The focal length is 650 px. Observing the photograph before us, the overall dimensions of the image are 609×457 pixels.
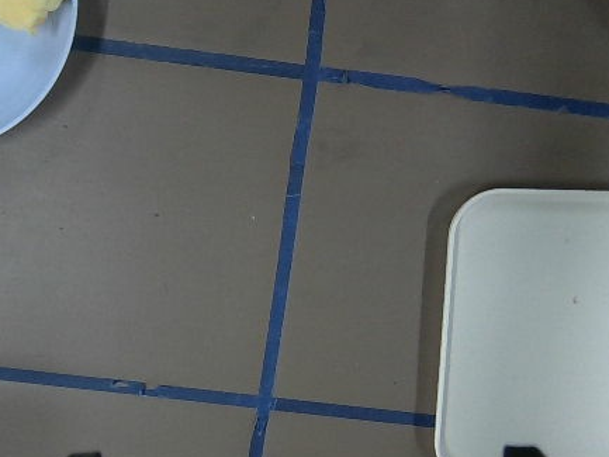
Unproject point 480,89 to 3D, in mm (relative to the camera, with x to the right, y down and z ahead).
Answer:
(120, -95, 459)

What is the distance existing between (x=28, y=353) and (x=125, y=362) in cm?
7.0

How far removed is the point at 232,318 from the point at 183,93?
0.162 m

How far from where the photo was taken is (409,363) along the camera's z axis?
0.486m

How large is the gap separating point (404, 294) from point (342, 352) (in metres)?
0.061

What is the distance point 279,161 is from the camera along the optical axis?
453mm

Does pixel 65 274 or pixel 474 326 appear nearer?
pixel 65 274

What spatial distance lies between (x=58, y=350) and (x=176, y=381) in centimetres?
8.8

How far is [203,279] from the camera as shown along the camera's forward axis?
46.1 cm

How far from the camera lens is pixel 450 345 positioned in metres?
0.483

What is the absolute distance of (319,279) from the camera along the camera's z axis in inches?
18.47

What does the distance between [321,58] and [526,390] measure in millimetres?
284

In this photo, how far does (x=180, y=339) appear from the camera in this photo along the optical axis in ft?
1.530

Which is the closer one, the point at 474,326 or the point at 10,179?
the point at 10,179

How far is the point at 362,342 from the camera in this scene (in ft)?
1.575

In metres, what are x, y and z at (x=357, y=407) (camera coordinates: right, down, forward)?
(0.039, 0.132, 0.488)

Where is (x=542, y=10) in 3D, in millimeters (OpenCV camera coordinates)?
(159, -147, 454)

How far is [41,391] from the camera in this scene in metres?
0.462

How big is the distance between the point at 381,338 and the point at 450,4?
0.773ft

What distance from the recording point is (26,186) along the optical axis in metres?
0.438
